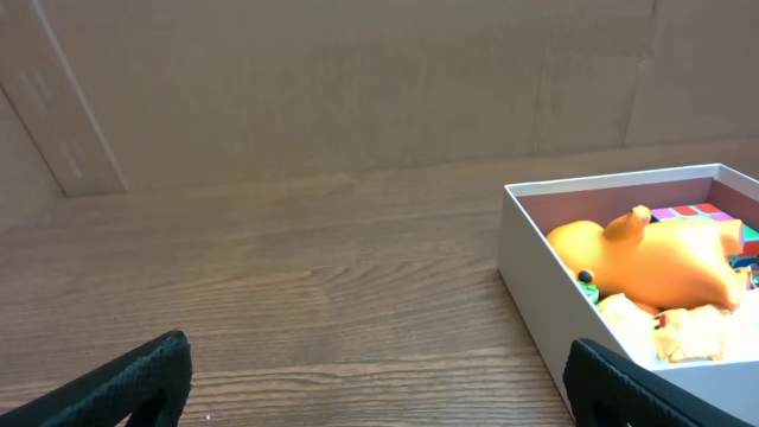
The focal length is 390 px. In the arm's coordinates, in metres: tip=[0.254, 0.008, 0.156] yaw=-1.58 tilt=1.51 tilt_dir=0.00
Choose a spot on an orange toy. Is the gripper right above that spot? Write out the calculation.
Orange toy: at (657, 261)
Where the gripper would land: below the picture
Gap right in the picture ≈ 0.185 m
Gap up in the picture ≈ 0.149 m
Picture right, in the arm's axes = (cos(yaw), sin(yaw)) = (cos(-1.58), sin(-1.58)) = (-0.009, -1.000)
Picture up, in the arm's axes = (-sin(yaw), cos(yaw)) = (1.000, -0.009)
Move = gap right × picture right + gap up × picture up = 0.185 × (-0.009, -1.000) + 0.149 × (1.000, -0.009) = (0.147, -0.186) m
Goal = tip + move = (0.254, 0.008) + (0.147, -0.186) = (0.401, -0.178) m
Distance to move = √(0.147² + (-0.186)²) = 0.237 m
Lined up (within 0.02 m)? 0.237 ≥ 0.02, so no
